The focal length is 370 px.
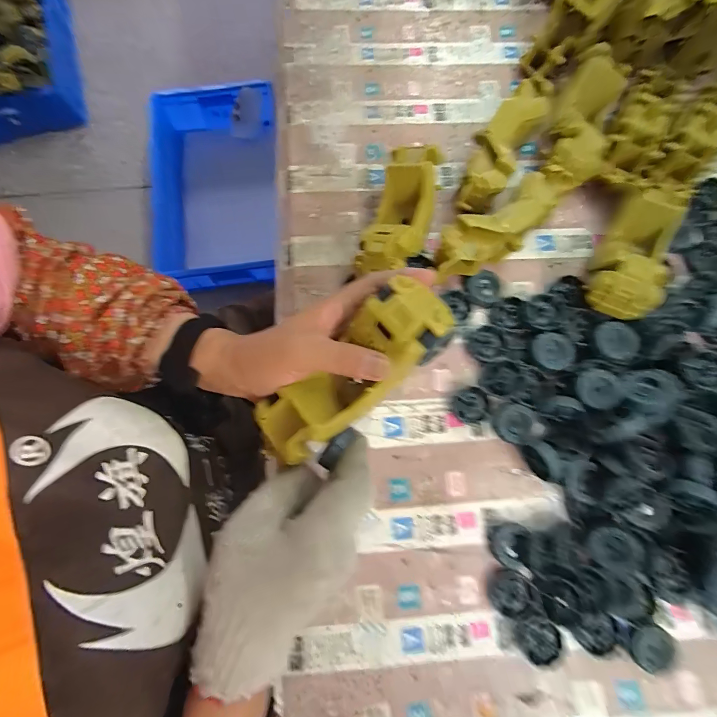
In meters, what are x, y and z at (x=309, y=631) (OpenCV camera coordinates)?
(-0.044, 0.247, 0.331)

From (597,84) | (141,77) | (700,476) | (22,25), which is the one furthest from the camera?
(141,77)

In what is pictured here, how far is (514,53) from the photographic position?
49.5cm

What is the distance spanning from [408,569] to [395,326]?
24.2cm

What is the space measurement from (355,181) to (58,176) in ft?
4.655

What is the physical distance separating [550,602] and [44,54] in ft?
6.292

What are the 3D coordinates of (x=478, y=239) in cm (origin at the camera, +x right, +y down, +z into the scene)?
(12.3, -12.3, 37.5)

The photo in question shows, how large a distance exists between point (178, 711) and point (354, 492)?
165 mm

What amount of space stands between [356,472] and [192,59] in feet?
6.493

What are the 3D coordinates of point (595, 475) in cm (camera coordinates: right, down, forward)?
(21.7, 10.7, 33.4)

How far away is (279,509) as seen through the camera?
0.244m

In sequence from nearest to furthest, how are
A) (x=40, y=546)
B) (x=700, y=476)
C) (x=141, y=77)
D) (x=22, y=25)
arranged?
(x=40, y=546), (x=700, y=476), (x=22, y=25), (x=141, y=77)

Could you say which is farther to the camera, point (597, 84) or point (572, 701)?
point (597, 84)

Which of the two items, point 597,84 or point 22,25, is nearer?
point 597,84

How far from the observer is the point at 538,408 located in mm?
364

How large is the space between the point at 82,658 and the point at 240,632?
7.7cm

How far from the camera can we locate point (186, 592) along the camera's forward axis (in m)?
0.247

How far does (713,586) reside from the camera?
1.027 feet

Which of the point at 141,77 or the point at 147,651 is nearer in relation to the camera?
the point at 147,651

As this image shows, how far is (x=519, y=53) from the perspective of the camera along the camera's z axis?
493 mm

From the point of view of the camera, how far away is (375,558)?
0.347m

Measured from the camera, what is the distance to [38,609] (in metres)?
0.178

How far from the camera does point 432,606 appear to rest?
0.339 metres
